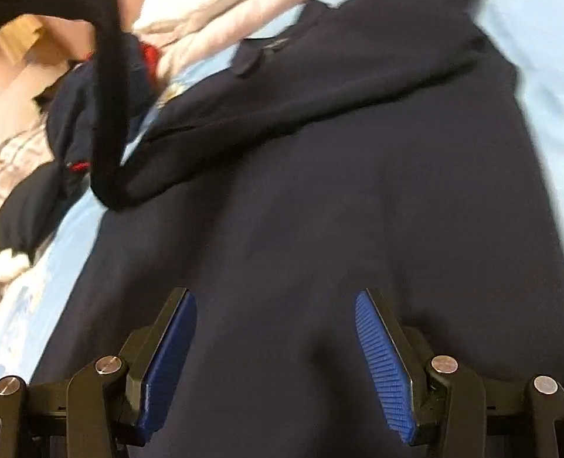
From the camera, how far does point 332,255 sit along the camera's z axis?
7.33 inches

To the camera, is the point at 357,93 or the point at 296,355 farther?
the point at 357,93

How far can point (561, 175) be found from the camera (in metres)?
0.12

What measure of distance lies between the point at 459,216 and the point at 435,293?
1.50 inches

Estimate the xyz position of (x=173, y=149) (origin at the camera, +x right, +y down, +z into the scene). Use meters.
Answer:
(-0.109, -0.079, 0.351)

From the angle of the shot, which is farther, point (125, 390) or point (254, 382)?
point (254, 382)

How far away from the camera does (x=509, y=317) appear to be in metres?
0.11

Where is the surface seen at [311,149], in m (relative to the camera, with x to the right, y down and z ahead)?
(0.021, -0.056, 0.256)

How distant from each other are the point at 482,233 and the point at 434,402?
3.63 inches

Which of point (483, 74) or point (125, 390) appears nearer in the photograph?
point (125, 390)

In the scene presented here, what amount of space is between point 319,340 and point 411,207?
0.08 meters

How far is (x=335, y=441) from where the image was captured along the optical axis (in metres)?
0.12

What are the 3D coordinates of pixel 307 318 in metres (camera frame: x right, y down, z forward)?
(0.012, 0.043, 0.173)

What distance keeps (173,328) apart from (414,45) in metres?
0.26

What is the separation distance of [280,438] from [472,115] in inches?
7.52

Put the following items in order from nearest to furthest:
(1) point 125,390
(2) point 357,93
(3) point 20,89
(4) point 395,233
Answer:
(1) point 125,390, (4) point 395,233, (2) point 357,93, (3) point 20,89

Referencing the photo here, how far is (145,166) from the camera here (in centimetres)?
37.0

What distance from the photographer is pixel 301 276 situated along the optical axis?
192 millimetres

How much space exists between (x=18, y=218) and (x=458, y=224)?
794 millimetres

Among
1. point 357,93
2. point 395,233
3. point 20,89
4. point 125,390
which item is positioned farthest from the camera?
point 20,89

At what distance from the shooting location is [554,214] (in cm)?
12.0

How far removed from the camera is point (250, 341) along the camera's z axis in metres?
0.19

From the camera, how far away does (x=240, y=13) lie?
644mm
